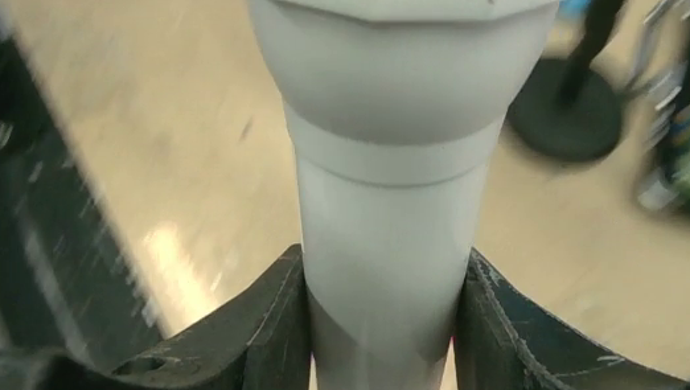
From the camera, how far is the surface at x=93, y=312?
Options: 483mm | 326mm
483mm
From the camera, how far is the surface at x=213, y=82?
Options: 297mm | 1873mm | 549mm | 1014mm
549mm
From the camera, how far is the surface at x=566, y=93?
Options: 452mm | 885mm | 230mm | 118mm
452mm
